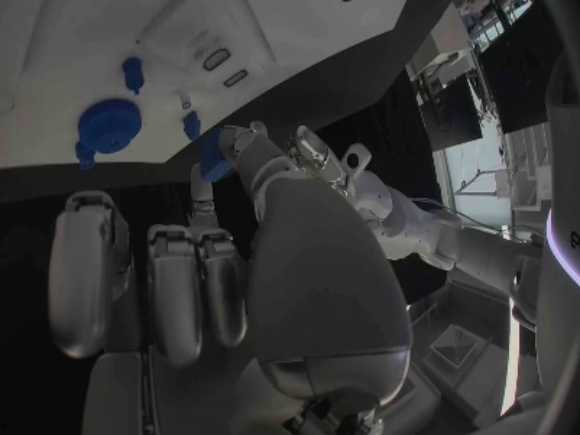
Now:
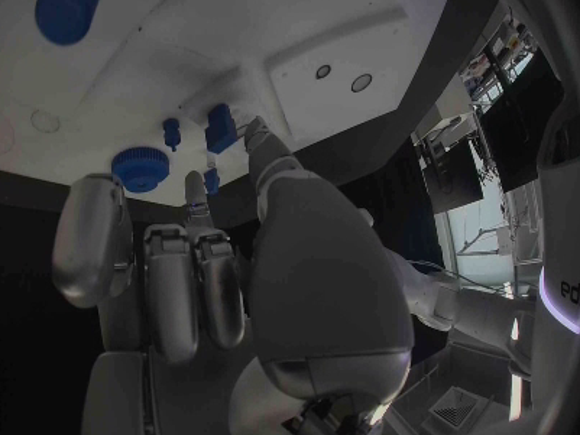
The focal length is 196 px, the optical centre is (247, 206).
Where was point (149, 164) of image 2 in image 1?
[117, 117]
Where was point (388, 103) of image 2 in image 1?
[384, 20]
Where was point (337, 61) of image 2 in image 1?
out of view
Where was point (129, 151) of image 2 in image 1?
[93, 107]
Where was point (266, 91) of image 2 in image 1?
[238, 6]
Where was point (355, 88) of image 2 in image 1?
out of view
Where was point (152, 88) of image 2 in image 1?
[101, 26]
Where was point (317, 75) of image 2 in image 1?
out of view
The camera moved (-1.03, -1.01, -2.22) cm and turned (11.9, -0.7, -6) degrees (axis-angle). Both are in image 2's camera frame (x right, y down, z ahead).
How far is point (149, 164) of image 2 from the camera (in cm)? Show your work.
Same point in image 1: (117, 117)
Lens distortion: too large to triangulate
Estimated depth ~ 17.1 cm
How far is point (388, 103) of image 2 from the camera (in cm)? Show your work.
Same point in image 1: (384, 20)
Lens distortion: too large to triangulate
Estimated depth ~ 18.9 cm
